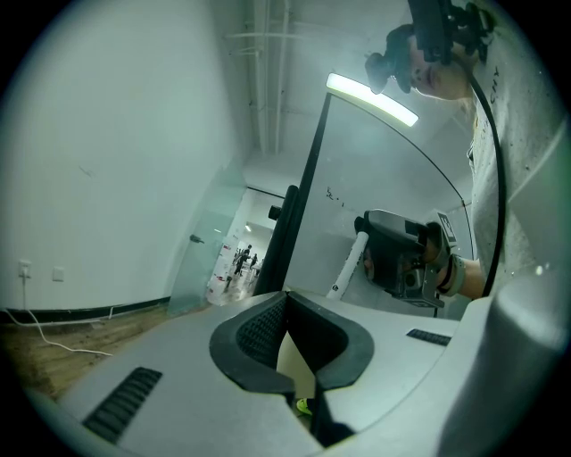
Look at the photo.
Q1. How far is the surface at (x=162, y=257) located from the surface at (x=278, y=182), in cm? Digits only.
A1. 242

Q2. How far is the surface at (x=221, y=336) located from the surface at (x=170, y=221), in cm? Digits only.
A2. 180

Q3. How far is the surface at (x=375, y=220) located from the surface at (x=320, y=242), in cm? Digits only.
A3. 11

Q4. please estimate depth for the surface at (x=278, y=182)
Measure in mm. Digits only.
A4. 2801

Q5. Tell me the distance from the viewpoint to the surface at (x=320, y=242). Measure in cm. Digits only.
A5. 24

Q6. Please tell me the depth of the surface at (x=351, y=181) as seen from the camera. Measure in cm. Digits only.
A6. 30

